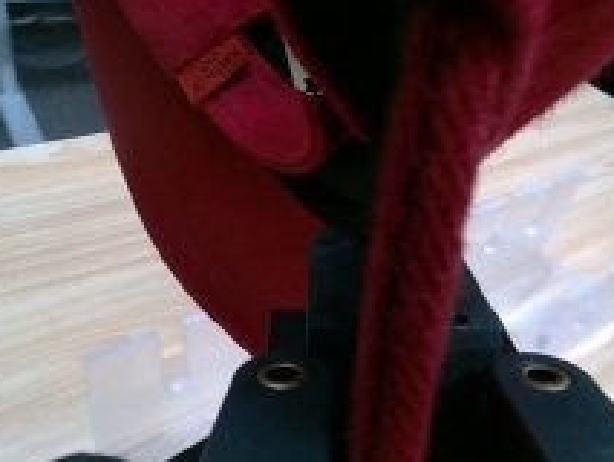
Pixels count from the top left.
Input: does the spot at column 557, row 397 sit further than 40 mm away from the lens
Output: Yes.
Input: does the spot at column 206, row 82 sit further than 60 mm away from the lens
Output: Yes.
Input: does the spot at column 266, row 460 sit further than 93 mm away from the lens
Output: No.
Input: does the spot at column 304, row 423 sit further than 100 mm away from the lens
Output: No.
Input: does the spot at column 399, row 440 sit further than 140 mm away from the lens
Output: No.
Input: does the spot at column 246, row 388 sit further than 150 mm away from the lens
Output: No.
